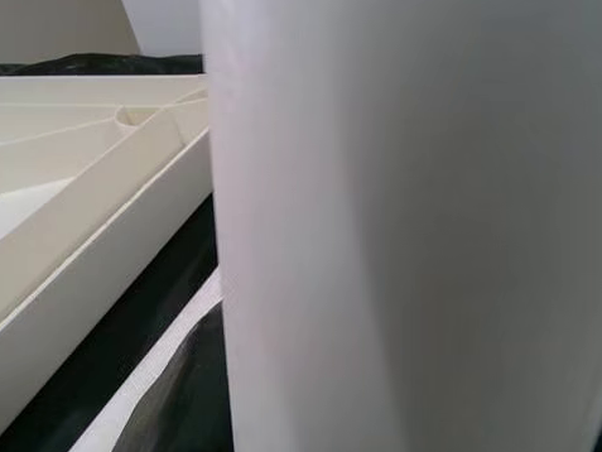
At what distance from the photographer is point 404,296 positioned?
0.167ft

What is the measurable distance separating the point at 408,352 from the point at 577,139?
0.086 feet

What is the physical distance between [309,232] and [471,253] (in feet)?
0.053

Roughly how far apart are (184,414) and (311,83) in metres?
0.040

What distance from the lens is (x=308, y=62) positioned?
0.047m

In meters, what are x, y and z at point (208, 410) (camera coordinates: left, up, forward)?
(0.011, -0.022, 0.061)

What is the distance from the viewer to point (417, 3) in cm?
4.3

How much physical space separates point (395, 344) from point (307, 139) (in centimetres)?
2.3

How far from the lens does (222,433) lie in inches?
2.34

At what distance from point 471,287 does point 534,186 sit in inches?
0.45

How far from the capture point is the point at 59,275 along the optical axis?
18.5cm

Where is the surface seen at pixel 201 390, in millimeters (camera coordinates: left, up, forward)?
(12, -20, 63)

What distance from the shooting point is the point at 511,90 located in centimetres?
4.4

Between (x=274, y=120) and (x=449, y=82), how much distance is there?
17 millimetres

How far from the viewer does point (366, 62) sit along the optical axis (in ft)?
0.148

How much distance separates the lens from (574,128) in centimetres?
4.5

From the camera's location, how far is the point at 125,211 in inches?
8.40

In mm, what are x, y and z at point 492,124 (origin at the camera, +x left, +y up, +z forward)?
(-17, 9, 45)
